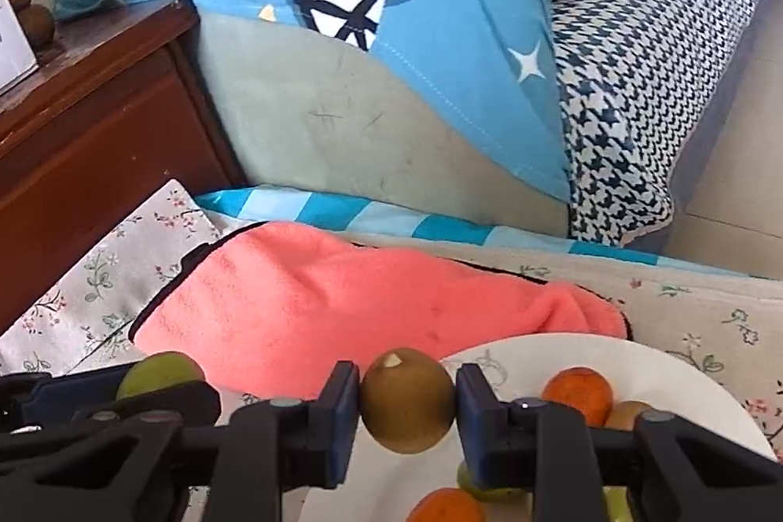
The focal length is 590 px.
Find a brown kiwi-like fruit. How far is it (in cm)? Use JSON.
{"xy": [409, 400], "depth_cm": 12.9}
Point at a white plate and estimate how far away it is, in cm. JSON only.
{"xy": [664, 379], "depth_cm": 24.8}
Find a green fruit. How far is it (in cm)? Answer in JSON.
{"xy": [161, 375], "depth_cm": 18.8}
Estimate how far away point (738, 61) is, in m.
0.916
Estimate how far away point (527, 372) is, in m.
0.276
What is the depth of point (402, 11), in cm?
33.1
